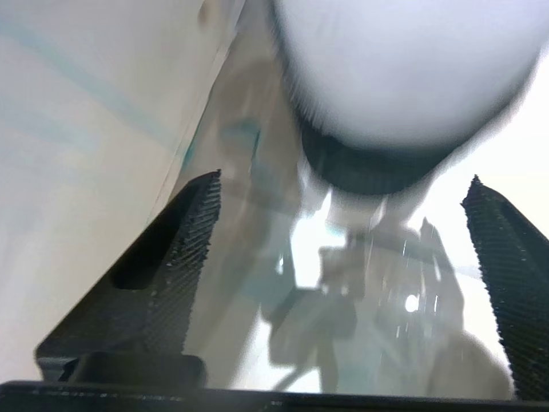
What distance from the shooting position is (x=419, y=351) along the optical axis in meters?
0.21

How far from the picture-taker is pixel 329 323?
219 millimetres

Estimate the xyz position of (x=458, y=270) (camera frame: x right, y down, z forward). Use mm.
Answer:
(114, 40, 215)

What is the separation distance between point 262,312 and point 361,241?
0.07 metres

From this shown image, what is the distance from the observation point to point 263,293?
0.746 ft

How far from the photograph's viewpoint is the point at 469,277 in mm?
214

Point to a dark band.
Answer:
[374,169]

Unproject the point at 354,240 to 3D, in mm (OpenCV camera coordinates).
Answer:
(51, 22, 227)

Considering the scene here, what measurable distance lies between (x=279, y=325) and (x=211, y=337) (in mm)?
42

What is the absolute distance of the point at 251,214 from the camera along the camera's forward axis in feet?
0.78

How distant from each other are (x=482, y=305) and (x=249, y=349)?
144 millimetres

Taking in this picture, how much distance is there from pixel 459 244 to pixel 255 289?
13.1 centimetres

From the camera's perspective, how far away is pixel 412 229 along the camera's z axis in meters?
0.22

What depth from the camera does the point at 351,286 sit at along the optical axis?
0.727ft

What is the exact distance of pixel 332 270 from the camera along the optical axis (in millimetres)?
225
